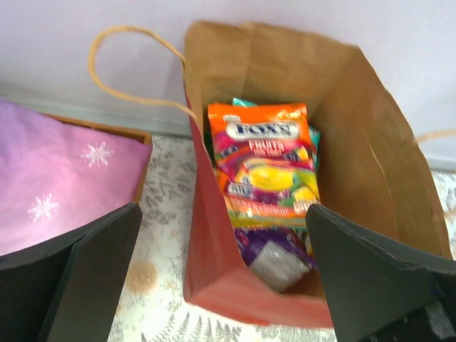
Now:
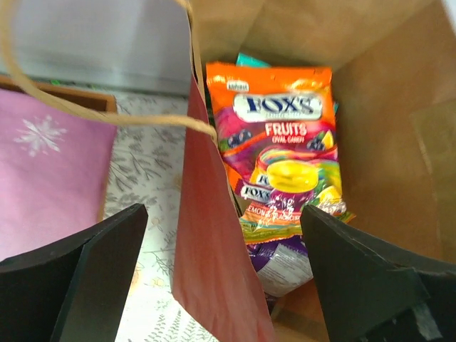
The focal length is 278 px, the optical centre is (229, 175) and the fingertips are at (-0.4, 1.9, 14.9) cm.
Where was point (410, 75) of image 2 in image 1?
[357, 103]
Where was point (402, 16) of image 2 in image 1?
[339, 63]
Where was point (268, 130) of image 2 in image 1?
[251, 144]
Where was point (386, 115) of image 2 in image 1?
[349, 135]
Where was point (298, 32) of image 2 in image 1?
[276, 81]
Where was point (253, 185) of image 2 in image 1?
[237, 183]
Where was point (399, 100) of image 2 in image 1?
[355, 123]
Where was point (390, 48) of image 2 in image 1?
[342, 86]
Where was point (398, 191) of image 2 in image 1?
[367, 194]
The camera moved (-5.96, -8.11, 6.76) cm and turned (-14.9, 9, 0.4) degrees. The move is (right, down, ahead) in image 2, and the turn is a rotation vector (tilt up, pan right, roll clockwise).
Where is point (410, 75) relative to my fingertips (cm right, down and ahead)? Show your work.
In image 1: (357, 103)
Lens distortion: small
Without the rotation = (357, 103) rotated by (14.9, -9, -0.4) degrees = (317, 25)
Disparity in x = 317 - 410 = -93 px
Pixels from centre = 317 - 229 = 88 px
Depth = (focal length · move right - pixels from centre · move ahead) / disparity = (278 · (-5.96) - 88 · 6.76) / (-93) = (-1656.88 - 594.88) / (-93) = -2251.76 / (-93) = 24.2 cm
Right of the camera ≈ 15.9 cm
Down from the camera ≈ -8.8 cm
Offset = (right, down, depth) - fingertips = (15.9, -8.8, 24.2) - (-0.4, 1.9, 14.9) = (16.3, -10.7, 9.3) cm
Between the fingers? no
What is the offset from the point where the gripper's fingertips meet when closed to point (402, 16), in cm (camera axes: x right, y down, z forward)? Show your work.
In image 1: (339, 63)
Lens distortion: small
Without the rotation = (339, 63) rotated by (14.9, -9, -0.4) degrees = (302, -25)
Disparity in x = 302 - 402 = -100 px
Pixels from centre = 302 - 229 = 73 px
Depth = (focal length · move right - pixels from centre · move ahead) / disparity = (278 · (-5.96) - 73 · 6.76) / (-100) = (-1656.88 - 493.48) / (-100) = -2150.36 / (-100) = 21.5 cm
Right of the camera ≈ 13.6 cm
Down from the camera ≈ -12.5 cm
Offset = (right, down, depth) - fingertips = (13.6, -12.5, 21.5) - (-0.4, 1.9, 14.9) = (14.0, -14.4, 6.6) cm
Between the fingers? no
